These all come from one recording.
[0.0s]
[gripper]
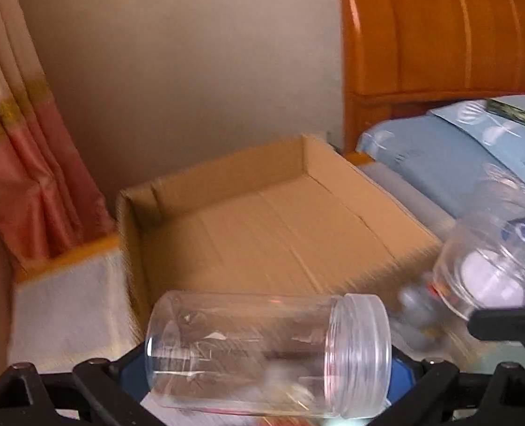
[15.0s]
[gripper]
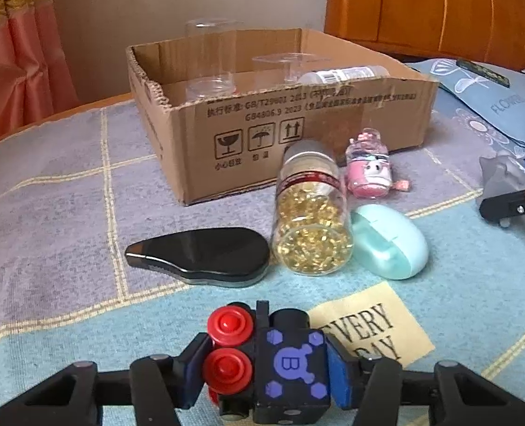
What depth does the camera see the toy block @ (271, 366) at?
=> 4.7 inches
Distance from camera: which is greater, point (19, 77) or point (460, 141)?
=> point (19, 77)
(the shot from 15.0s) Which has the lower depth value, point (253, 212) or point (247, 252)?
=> point (247, 252)
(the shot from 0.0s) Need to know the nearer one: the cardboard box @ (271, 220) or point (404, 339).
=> point (404, 339)
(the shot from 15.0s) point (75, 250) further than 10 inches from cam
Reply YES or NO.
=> NO
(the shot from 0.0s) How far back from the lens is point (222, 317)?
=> 4.7 inches
